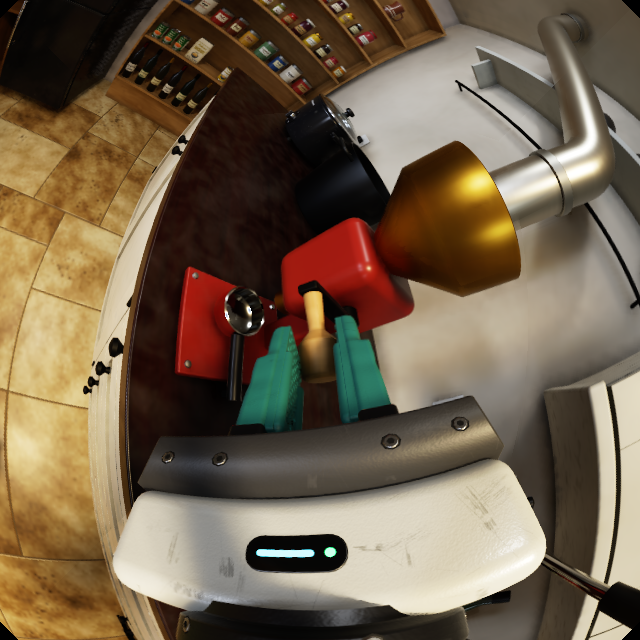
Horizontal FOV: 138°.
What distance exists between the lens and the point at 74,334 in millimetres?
727

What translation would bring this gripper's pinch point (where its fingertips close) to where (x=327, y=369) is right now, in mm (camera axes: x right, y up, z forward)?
(6, -13, -13)

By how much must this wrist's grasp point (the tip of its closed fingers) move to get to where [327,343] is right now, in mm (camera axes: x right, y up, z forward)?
(6, 0, -7)

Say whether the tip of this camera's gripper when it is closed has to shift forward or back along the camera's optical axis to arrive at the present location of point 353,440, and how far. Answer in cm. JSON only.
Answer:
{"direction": "back", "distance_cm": 9.4}

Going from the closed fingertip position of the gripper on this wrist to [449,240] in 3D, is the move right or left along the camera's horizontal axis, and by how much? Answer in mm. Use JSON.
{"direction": "right", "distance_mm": 83}

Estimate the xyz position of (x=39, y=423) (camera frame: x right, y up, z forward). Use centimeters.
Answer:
(-98.7, -36.4, 50.0)

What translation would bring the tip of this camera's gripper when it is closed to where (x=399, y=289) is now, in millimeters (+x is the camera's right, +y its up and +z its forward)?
(75, 41, 83)

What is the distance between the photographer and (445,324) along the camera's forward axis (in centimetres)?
64.8

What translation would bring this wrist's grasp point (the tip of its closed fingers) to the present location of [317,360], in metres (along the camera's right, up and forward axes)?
(0.000, -0.009, -0.011)

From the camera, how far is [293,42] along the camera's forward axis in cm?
109.2

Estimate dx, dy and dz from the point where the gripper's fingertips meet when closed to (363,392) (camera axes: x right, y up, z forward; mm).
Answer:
(16, -11, -67)

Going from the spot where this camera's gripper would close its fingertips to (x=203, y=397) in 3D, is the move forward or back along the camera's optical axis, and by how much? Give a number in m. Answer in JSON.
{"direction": "forward", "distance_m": 0.127}

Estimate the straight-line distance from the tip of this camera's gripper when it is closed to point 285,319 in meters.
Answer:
0.213

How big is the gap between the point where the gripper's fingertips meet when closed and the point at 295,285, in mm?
93

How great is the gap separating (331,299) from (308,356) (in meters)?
0.053

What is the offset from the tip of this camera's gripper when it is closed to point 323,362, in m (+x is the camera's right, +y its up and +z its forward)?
(0.003, -0.010, -0.012)

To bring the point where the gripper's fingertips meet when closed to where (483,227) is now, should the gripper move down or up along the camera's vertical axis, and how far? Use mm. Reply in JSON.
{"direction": "up", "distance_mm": 70}

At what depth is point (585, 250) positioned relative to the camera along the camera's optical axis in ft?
1.406
